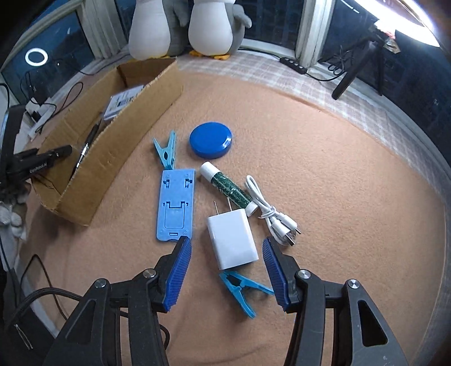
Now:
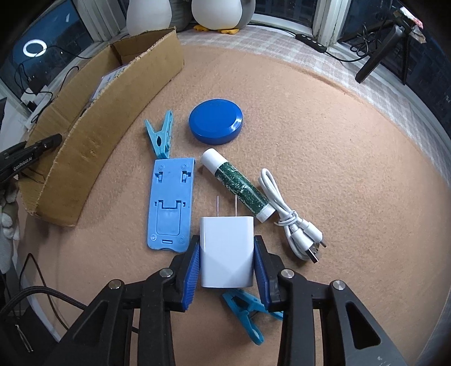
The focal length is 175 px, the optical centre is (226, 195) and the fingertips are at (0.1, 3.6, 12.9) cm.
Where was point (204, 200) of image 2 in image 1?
[202, 201]
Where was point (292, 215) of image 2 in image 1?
[271, 209]
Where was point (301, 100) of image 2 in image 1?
[280, 120]
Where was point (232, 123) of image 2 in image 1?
[224, 142]
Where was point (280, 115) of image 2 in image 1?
[262, 134]
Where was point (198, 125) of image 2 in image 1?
[197, 143]
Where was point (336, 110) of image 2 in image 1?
[310, 126]
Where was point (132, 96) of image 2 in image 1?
[142, 117]
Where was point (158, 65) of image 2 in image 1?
[163, 92]
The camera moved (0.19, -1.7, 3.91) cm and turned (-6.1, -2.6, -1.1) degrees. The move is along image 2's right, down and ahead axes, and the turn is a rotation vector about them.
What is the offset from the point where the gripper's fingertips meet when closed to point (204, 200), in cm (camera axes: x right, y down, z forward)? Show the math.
Same point in image 1: (202, 201)
Lens distortion: small
Without the rotation = (202, 201) rotated by (6.1, 2.6, 1.1) degrees = (210, 182)
Shift in y = 182 - 200 = -18 px
Pixels from centre = 182 - 195 = -13 px
Depth = (focal length * move down - pixels from centre * move ahead) / shift = (175 * (-1.7) - (-13) * 3.91) / (-18) = (-297.5 - (-50.83)) / (-18) = -246.67 / (-18) = 13.7 cm
Right of the camera = (x - centre x) * depth / focal length = (204 - 226) * 13.7 / 175 = -1.7 cm
Down from the camera = (y - centre y) * depth / focal length = (200 - 195) * 13.7 / 175 = 0.4 cm
From the fingertips = (right, down, depth) - fingertips = (-1.7, 0.4, 13.7) - (0.1, 3.6, 12.9) = (-1.8, -3.2, 0.8) cm
Is that point where the fingertips would close? no
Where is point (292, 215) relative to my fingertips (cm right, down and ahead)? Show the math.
Same point in image 1: (271, 209)
Lens distortion: small
Without the rotation = (271, 209) rotated by (6.1, 2.6, 1.1) degrees = (279, 191)
Shift in y = 191 - 215 = -24 px
Pixels from centre = 191 - 195 = -4 px
Depth = (focal length * move down - pixels from centre * move ahead) / shift = (175 * (-1.7) - (-4) * 3.91) / (-24) = (-297.5 - (-15.64)) / (-24) = -281.86 / (-24) = 11.7 cm
Right of the camera ~ 4.8 cm
Down from the camera ~ 1.5 cm
From the fingertips = (right, down, depth) - fingertips = (4.8, 1.5, 11.7) - (0.1, 3.6, 12.9) = (4.7, -2.1, -1.2) cm
Is that point where the fingertips would close? no
